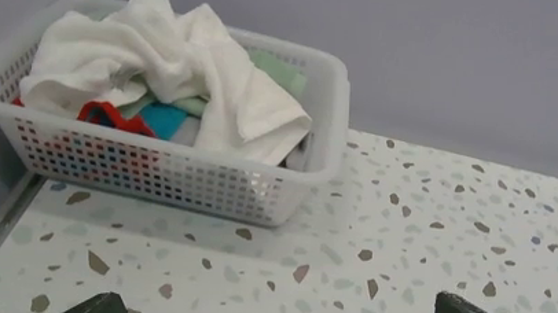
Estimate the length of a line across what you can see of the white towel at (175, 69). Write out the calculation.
Real size: about 25.3 cm
Edges: (42, 38), (290, 96)
Apparent size = sqrt((290 - 42)^2 + (96 - 38)^2) = 255 px
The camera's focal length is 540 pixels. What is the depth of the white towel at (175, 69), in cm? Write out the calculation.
Distance = focal length * real size / apparent size = 540 * 25.3 / 255 = 53.6 cm
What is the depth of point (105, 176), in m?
0.529
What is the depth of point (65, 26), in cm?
50.9
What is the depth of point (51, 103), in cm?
47.9
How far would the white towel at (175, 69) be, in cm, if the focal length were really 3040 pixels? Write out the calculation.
Distance = focal length * real size / apparent size = 3040 * 25.3 / 255 = 301.6 cm
